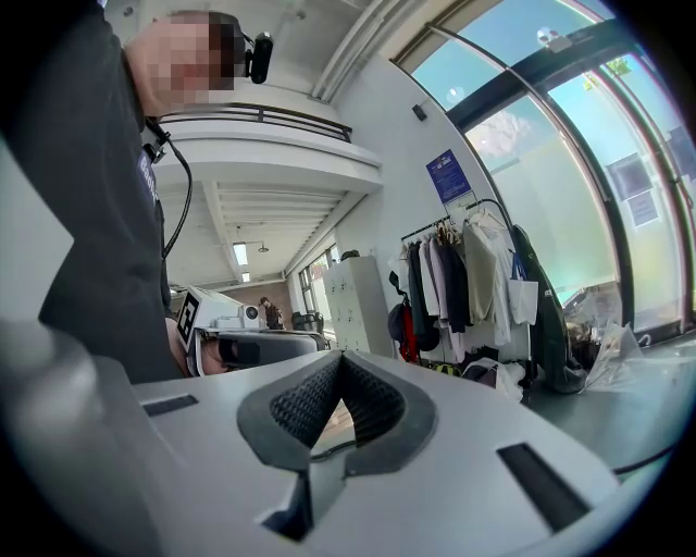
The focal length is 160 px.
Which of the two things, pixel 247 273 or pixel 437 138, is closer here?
pixel 437 138

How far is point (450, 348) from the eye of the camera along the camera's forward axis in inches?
53.47

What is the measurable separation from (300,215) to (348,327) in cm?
202.0

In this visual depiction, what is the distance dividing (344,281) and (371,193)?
125.4 cm

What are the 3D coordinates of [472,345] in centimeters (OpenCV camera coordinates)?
(121.1, 68.2, 124.8)

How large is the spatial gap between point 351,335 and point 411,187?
1.98m

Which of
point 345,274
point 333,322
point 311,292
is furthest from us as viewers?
point 311,292

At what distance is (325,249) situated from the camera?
396.7cm

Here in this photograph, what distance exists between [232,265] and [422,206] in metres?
4.19

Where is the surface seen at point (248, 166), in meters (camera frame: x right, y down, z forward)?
(-0.835, -0.930, 1.175)

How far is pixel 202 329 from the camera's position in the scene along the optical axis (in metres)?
0.14

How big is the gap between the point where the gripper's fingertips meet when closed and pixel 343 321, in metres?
2.31

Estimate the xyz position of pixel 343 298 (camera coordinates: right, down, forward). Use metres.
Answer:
(-0.014, 0.350, 2.244)

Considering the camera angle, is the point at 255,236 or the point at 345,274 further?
the point at 255,236

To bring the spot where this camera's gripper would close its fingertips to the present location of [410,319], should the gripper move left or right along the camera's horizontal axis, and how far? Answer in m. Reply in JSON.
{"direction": "right", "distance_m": 0.651}

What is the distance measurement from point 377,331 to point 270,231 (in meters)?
2.58

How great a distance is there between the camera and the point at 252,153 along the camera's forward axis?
1145mm

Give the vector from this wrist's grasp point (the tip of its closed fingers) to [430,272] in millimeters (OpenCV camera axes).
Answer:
(653, -58, 1048)

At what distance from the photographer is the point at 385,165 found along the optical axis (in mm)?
1844

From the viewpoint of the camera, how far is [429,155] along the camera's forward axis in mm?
1352

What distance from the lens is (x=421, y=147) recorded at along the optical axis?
1.40 m

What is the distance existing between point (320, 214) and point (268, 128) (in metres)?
1.77

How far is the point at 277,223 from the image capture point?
2.77 meters

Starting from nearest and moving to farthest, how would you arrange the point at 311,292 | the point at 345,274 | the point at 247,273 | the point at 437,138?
1. the point at 437,138
2. the point at 345,274
3. the point at 247,273
4. the point at 311,292

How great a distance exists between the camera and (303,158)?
4.596 feet

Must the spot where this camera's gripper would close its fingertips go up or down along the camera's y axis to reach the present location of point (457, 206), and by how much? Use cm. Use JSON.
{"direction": "up", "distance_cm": 65.2}

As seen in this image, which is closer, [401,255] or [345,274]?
[401,255]
